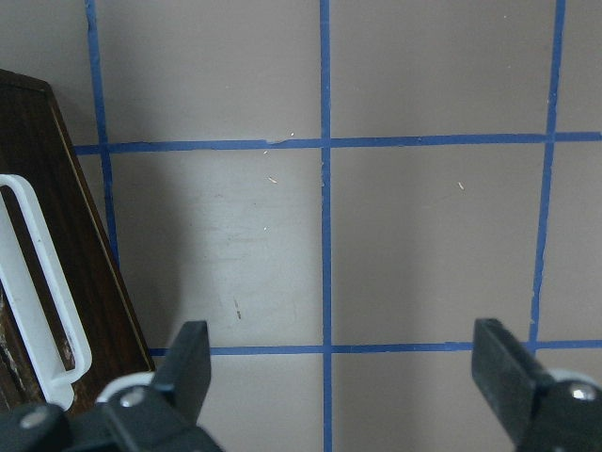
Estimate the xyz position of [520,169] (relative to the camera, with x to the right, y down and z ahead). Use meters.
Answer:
(0.227, -0.059, 0.471)

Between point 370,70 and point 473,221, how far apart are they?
19.7cm

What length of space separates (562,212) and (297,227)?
0.289 metres

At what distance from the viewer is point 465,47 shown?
1.470 ft

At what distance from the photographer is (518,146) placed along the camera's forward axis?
467mm

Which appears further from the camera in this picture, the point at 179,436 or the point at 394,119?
the point at 394,119

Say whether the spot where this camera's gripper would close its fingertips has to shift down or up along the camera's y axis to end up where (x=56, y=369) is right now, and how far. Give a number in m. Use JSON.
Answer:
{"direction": "down", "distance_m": 0.073}

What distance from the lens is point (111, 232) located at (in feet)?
1.589

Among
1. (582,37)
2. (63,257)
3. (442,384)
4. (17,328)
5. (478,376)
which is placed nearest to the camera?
(478,376)

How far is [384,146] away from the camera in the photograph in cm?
46.7

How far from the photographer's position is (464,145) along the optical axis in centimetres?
46.7

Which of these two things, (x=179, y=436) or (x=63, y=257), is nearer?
(x=179, y=436)

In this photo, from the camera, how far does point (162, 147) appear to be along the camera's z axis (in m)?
0.469

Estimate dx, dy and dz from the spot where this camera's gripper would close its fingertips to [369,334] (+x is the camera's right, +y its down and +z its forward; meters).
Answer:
(0.058, 0.088, 0.348)

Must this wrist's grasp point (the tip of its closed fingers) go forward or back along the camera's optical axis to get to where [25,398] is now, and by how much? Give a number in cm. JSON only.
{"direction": "forward", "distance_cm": 15.2}

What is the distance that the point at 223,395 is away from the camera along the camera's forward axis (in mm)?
521

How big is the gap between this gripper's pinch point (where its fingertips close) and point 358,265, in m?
0.336

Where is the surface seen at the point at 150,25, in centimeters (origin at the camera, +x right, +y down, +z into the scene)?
(-16.0, -20.1, 44.6)

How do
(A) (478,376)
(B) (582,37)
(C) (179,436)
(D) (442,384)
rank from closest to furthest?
(C) (179,436) < (A) (478,376) < (B) (582,37) < (D) (442,384)

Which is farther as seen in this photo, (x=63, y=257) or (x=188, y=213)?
(x=188, y=213)

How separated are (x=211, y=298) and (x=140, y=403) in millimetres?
410

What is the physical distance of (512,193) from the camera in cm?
47.6

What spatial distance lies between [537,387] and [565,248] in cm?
44.3

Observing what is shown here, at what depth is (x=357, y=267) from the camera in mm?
492

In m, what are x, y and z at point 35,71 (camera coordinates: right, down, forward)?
(-0.283, -0.159, 0.455)

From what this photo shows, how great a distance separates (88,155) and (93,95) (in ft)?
0.207

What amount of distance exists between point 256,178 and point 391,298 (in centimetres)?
20.2
